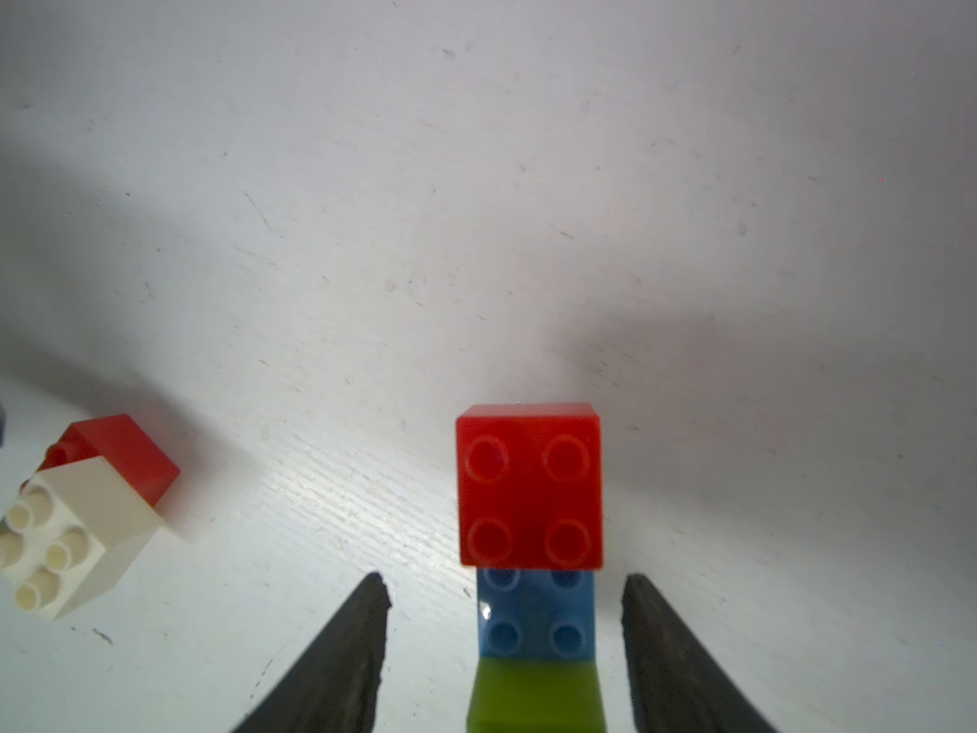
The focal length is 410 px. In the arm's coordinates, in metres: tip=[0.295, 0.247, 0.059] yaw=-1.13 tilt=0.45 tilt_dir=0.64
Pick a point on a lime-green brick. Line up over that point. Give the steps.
Lime-green brick: at (529, 696)
Where the gripper would land: (500, 580)
Offset right in the image ≈ 0.008 m
Offset up in the image ≈ -0.023 m
Image right, in the arm's axes = (cos(yaw), sin(yaw)) = (cos(-1.13), sin(-1.13)) = (0.427, -0.904)
Image up, in the arm's axes = (-sin(yaw), cos(yaw)) = (0.904, 0.427)
Move = offset right × image right + offset up × image up = 0.008 × (0.427, -0.904) + (-0.023) × (0.904, 0.427) = (-0.017, -0.017) m
Target = tip + move = (0.295, 0.247) + (-0.017, -0.017) = (0.278, 0.230) m
Distance to move = √((-0.017)² + (-0.017)²) = 0.024 m
Already lined up (within 0.02 m)? 0.024 ≥ 0.02, so no
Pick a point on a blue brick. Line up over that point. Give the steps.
Blue brick: at (533, 604)
Where the gripper would land: (500, 580)
Offset right in the image ≈ 0.009 m
Offset up in the image ≈ -0.007 m
Image right, in the arm's axes = (cos(yaw), sin(yaw)) = (cos(-1.13), sin(-1.13)) = (0.427, -0.904)
Image up, in the arm's axes = (-sin(yaw), cos(yaw)) = (0.904, 0.427)
Move = offset right × image right + offset up × image up = 0.009 × (0.427, -0.904) + (-0.007) × (0.904, 0.427) = (-0.002, -0.011) m
Target = tip + move = (0.295, 0.247) + (-0.002, -0.011) = (0.293, 0.236) m
Distance to move = √((-0.002)² + (-0.011)²) = 0.011 m
Already lined up (within 0.02 m)? 0.011 < 0.02, so yes
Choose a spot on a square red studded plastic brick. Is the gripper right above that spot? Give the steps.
Square red studded plastic brick: at (529, 449)
Where the gripper would land: (500, 580)
Offset right in the image ≈ 0.008 m
Offset up in the image ≈ 0.035 m
Image right, in the arm's axes = (cos(yaw), sin(yaw)) = (cos(-1.13), sin(-1.13)) = (0.427, -0.904)
Image up, in the arm's axes = (-sin(yaw), cos(yaw)) = (0.904, 0.427)
Move = offset right × image right + offset up × image up = 0.008 × (0.427, -0.904) + 0.035 × (0.904, 0.427) = (0.035, 0.008) m
Target = tip + move = (0.295, 0.247) + (0.035, 0.008) = (0.330, 0.255) m
Distance to move = √(0.035² + 0.008²) = 0.036 m
Lined up (within 0.02 m)? 0.036 ≥ 0.02, so no
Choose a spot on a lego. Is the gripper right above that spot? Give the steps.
Lego: at (77, 525)
Where the gripper would land: (500, 580)
Offset right in the image ≈ -0.130 m
Offset up in the image ≈ 0.004 m
Image right, in the arm's axes = (cos(yaw), sin(yaw)) = (cos(-1.13), sin(-1.13)) = (0.427, -0.904)
Image up, in the arm's axes = (-sin(yaw), cos(yaw)) = (0.904, 0.427)
Move = offset right × image right + offset up × image up = -0.130 × (0.427, -0.904) + 0.004 × (0.904, 0.427) = (-0.052, 0.119) m
Target = tip + move = (0.295, 0.247) + (-0.052, 0.119) = (0.243, 0.366) m
Distance to move = √((-0.052)² + 0.119²) = 0.130 m
Lined up (within 0.02 m)? 0.130 ≥ 0.02, so no
